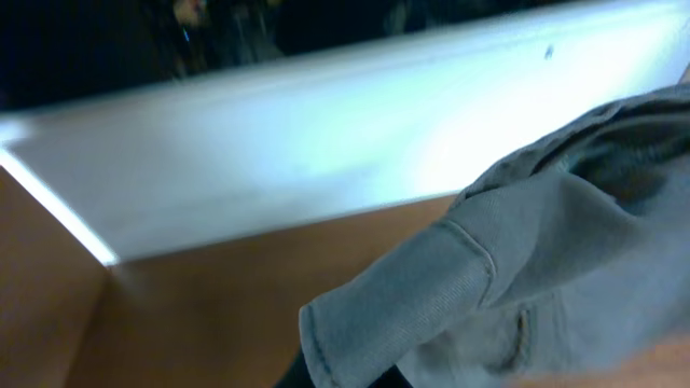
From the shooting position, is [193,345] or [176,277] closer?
[193,345]

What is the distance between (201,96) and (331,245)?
423 mm

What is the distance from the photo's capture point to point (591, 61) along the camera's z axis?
706 millimetres

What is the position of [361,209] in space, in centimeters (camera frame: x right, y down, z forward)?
(3.9, 3.7, 88.1)

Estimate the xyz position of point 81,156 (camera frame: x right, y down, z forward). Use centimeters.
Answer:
(-50.7, -7.3, 66.4)

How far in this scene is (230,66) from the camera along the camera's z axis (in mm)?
668

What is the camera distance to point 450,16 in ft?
2.15

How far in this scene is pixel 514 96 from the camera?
28.78 inches

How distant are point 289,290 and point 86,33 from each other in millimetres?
610

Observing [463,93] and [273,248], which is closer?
[463,93]

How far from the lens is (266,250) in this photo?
0.84 m

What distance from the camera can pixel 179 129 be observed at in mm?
660

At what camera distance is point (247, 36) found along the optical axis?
2.094 feet

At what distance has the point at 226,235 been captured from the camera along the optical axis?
0.87 metres

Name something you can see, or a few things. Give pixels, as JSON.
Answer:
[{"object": "trousers", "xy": [518, 281]}]

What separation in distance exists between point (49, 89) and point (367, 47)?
60.6cm

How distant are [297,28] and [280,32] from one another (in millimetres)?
31

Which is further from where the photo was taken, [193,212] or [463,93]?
[193,212]
